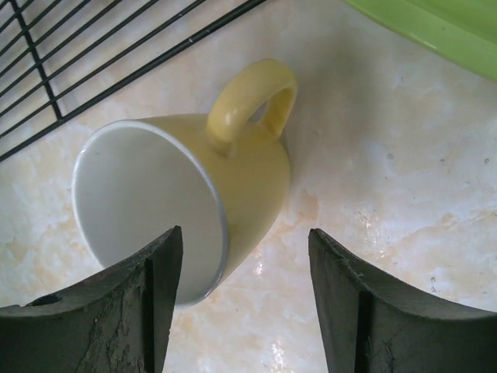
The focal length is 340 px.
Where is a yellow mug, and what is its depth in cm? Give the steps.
Location: (255, 183)
Edge pixels: (172, 116), (236, 267)
Apparent size = sqrt((236 - 172)**2 + (267 - 116)**2) = 164 px
Actual size ~ 6.5 cm
Depth = focal length * actual size / apparent size = 340 * 6.5 / 164 = 13.5 cm
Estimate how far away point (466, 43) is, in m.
0.094
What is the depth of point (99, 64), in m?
0.254
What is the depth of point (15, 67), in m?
0.293
